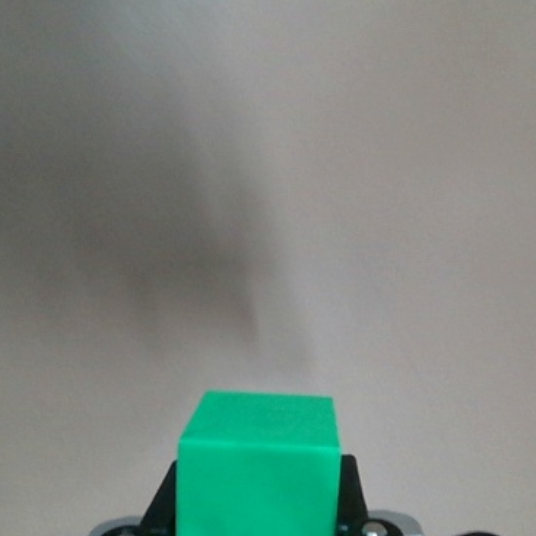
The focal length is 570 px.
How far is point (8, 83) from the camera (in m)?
0.239
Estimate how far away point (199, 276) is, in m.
0.254
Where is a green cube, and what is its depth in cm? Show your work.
Pixel: (259, 460)
Opposite edges: (177, 489), (336, 497)
Size in pixels = sqrt((336 - 177)**2 + (497 - 489)**2) = 159 px
Actual size ~ 3.3 cm
Depth = focal length * actual size / size in pixels = 570 * 3.3 / 159 = 11.8 cm
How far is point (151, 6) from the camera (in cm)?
24.8
